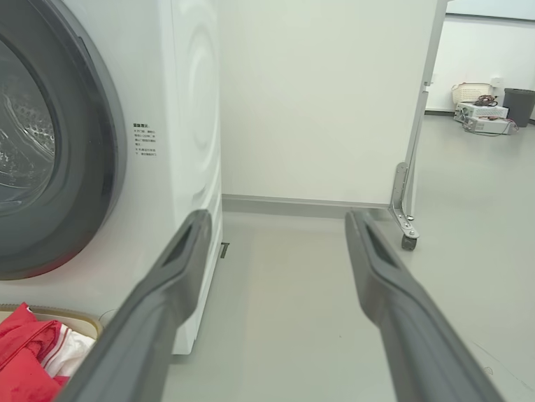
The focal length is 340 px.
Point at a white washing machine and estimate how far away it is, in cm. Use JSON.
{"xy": [17, 50], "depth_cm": 37.4}
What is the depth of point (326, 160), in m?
1.145
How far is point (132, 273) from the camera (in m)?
0.558
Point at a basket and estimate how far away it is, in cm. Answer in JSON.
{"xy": [468, 92], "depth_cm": 305.4}
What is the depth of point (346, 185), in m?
1.184
